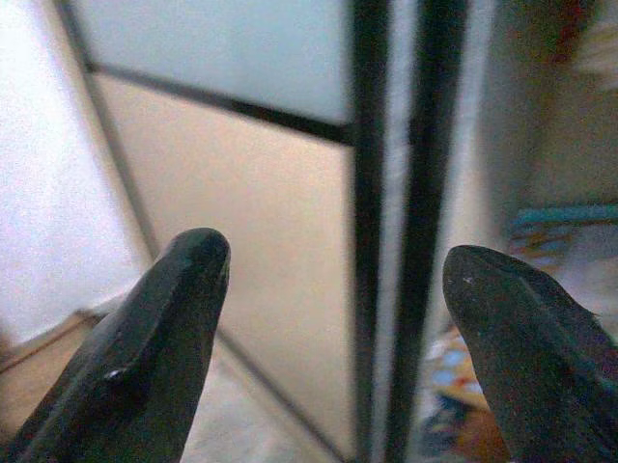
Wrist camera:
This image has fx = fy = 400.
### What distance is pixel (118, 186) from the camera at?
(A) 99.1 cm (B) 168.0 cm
A

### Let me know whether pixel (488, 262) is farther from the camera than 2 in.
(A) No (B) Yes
B

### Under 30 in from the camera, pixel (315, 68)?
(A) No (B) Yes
B

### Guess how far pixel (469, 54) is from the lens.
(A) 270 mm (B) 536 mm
A

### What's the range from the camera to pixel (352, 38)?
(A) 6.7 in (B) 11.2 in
B

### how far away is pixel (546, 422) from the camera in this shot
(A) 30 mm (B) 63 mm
B

